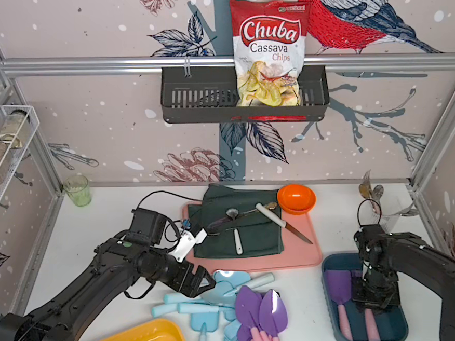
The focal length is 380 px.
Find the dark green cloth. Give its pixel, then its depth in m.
(248, 220), 1.126 m
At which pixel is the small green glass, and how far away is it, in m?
(76, 186), 1.186 m
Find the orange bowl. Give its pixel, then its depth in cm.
(292, 198), 112.9 cm
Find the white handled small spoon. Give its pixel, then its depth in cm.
(239, 248), 105.7 cm
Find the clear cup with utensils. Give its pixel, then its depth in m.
(374, 194), 1.029 m
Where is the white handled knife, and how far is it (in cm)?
(273, 218), 112.0 cm
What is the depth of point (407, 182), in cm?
125.7
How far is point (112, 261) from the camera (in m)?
0.606
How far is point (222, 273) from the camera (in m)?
0.993
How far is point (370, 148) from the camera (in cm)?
120.6
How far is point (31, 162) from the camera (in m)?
1.142
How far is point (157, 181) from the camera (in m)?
1.280
